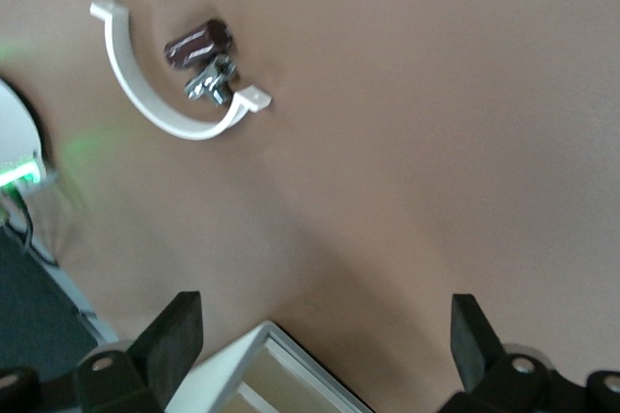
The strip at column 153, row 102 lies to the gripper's left.
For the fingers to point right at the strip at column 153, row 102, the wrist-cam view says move up.
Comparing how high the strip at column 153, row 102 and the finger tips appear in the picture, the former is higher.
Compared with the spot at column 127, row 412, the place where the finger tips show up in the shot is higher.
